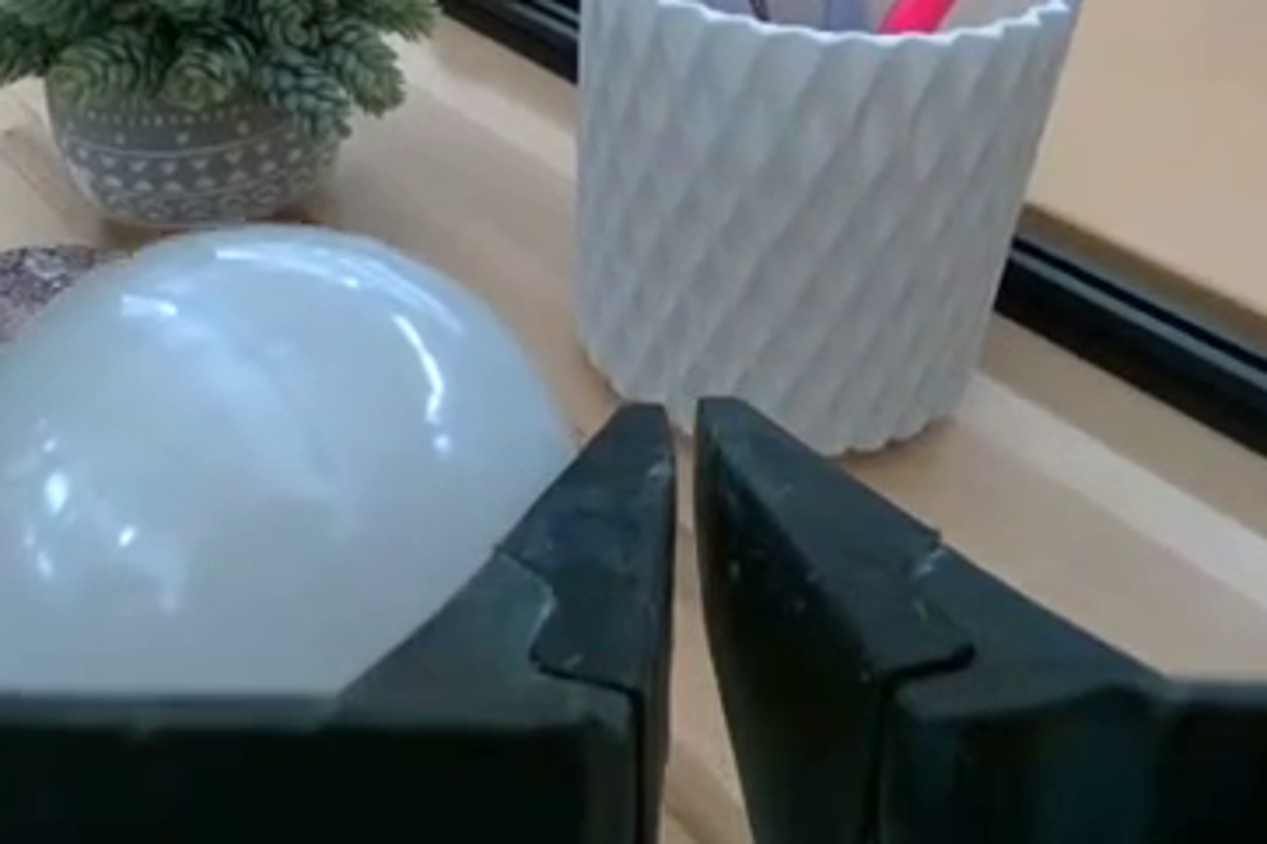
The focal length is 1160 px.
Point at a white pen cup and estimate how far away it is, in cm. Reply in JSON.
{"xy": [810, 155], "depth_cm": 23.7}
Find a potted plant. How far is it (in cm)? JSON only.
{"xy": [204, 12], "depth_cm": 30.2}
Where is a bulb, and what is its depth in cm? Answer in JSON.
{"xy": [155, 485], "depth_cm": 9.3}
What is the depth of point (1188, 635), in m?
0.248
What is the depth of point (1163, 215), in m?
0.403
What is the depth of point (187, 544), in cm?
9.2
